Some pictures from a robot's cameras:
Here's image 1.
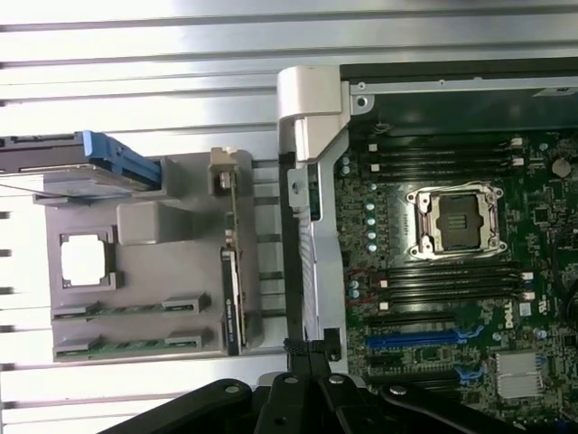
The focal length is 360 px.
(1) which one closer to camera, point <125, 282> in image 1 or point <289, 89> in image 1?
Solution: Point <289, 89> in image 1
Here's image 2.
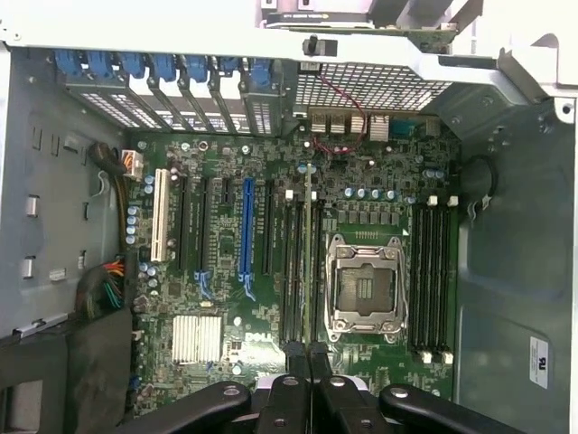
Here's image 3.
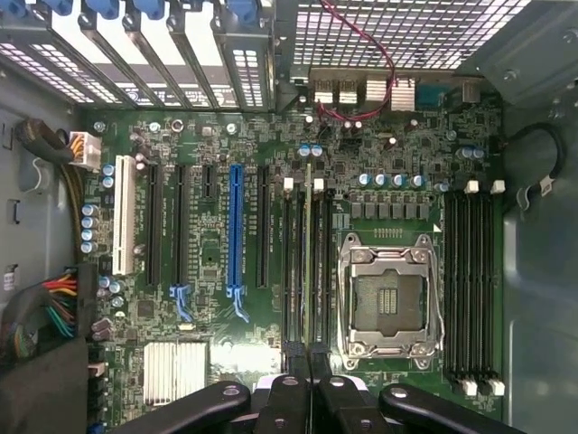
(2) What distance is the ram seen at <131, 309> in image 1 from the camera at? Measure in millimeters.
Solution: Roughly 357 millimeters
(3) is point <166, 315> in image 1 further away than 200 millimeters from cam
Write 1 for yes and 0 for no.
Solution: 1
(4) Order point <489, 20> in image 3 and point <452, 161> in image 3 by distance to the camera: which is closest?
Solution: Point <489, 20> in image 3
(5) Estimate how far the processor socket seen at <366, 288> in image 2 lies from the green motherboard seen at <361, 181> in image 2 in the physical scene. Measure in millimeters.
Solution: Roughly 104 millimeters
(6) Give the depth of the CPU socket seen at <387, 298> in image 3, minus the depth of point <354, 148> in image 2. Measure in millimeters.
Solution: -79 millimeters
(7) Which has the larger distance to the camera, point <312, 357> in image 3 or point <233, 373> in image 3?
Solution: Point <233, 373> in image 3
